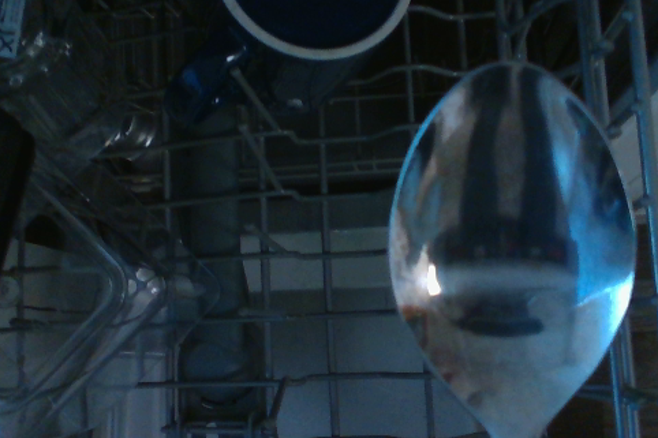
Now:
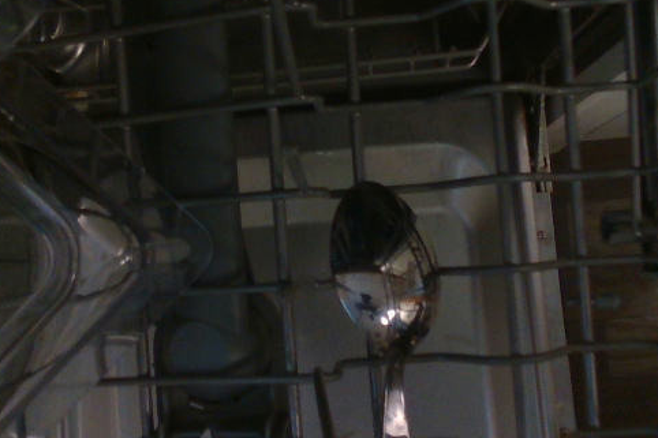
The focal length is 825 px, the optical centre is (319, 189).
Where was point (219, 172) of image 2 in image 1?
[227, 240]
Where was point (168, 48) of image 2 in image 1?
[197, 156]
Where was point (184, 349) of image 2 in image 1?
[199, 361]
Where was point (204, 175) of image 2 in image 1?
[217, 241]
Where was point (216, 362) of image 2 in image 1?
[219, 371]
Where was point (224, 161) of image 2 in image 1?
[232, 232]
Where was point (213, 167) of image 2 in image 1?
[224, 236]
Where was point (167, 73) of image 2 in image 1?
[196, 172]
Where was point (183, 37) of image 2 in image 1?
[207, 149]
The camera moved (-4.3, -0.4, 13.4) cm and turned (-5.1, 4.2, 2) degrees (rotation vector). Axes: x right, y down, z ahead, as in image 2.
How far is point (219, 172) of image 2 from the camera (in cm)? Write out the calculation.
Same point in image 1: (227, 240)
Lens distortion: small
Corrected for the turn = (227, 240) rotated by (5.1, -4.2, -2) degrees = (166, 171)
Disparity in x = 166 - 219 = -53 px
Pixels from centre = 166 - 319 = -153 px
Depth = (focal length · move right - pixels from centre · move ahead) / disparity = (825 · (-4.3) - (-153) · 13.4) / (-53) = (-3547.5 - (-2050.2)) / (-53) = -1497.3 / (-53) = 28.3 cm
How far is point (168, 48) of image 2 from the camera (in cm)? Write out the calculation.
Same point in image 1: (197, 156)
Lens distortion: small
Corrected for the turn = (197, 156) rotated by (5.1, -4.2, -2) degrees = (131, 86)
Disparity in y = 86 - 48 = 38 px
Pixels from centre = 86 - 189 = -103 px
Depth = (focal length · move down - pixels from centre · move ahead) / disparity = (825 · (-0.4) - (-103) · 13.4) / 38 = (-330 - (-1380.2)) / 38 = 1050.2 / 38 = 27.6 cm
